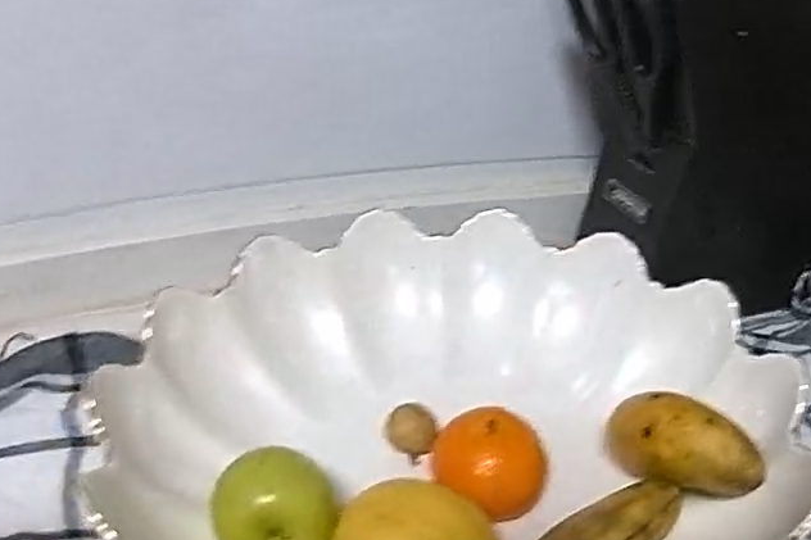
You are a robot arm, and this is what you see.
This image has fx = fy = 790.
Along a one-metre shelf, which could you line up fewer of, end to end: the white scalloped bowl located at (x=440, y=295) or the mango?
the white scalloped bowl
If paper is unrolled rightward across the image from beyond both, which of the mango or the green apple vanishes under it second?
the mango
If a lid made to fit the mango were put over the white scalloped bowl located at (x=440, y=295), would it be too small?
yes
If y coordinates were measured upward from the bottom edge of the photo, which of the knife block located at (x=723, y=128) or the mango would have the larger y?
the knife block
Which way would a fan aimed from the green apple at the mango push the air, right or left as seen by the camera?
right
